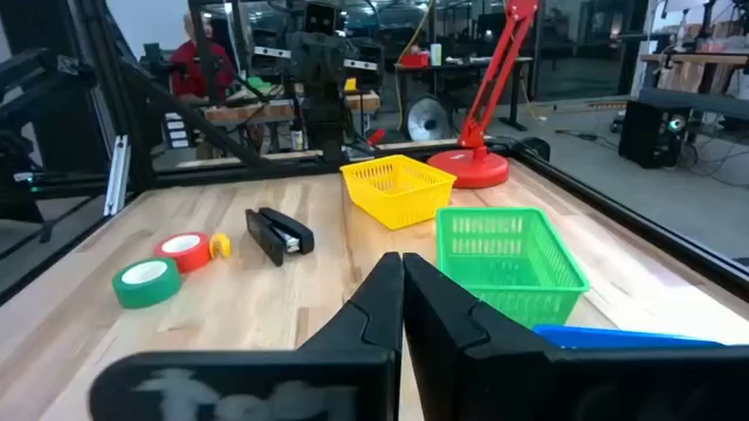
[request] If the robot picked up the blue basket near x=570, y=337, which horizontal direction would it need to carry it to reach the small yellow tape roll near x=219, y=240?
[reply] Left
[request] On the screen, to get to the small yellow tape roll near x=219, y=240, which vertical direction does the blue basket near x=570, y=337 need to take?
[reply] Up
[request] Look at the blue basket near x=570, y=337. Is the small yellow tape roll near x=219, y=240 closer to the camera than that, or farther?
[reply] Farther
